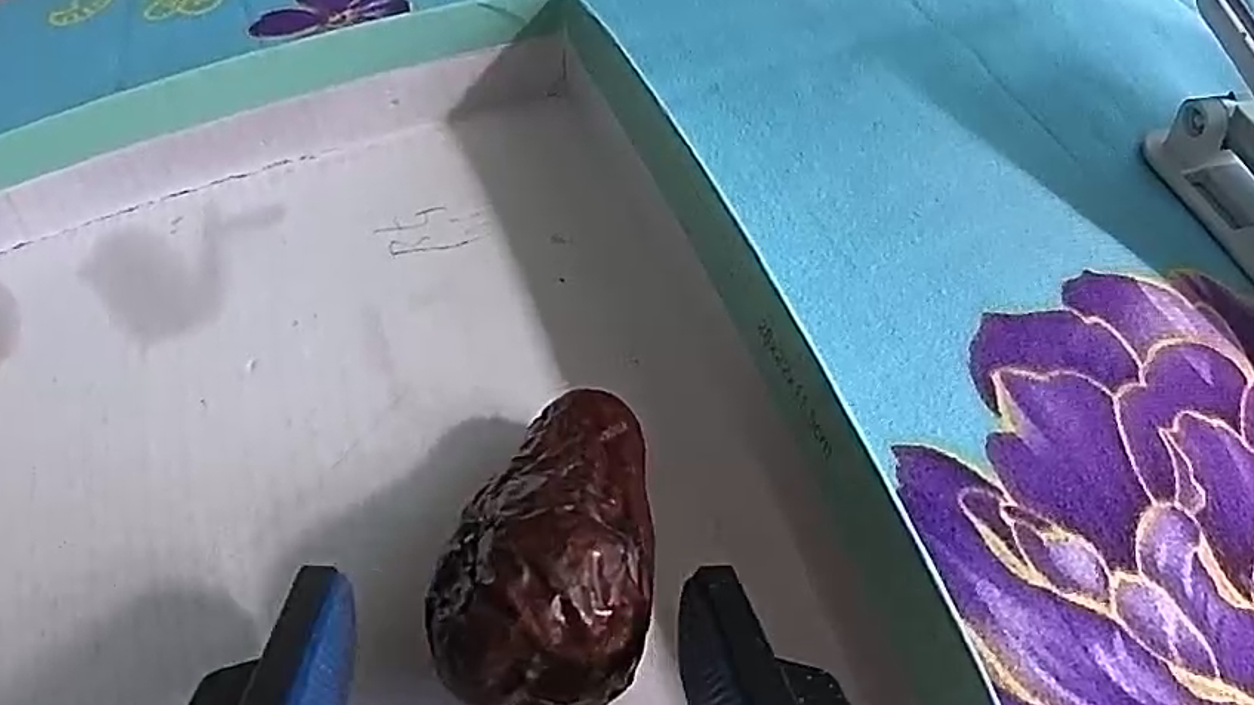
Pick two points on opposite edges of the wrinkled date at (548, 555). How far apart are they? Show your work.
Physical span ≈ 2.9 cm
Endpoints: (443, 555), (655, 555)
Apparent span = 655 - 443 = 212 px
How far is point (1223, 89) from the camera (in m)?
0.208
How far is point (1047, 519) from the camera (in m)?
0.138
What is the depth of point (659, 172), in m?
0.173
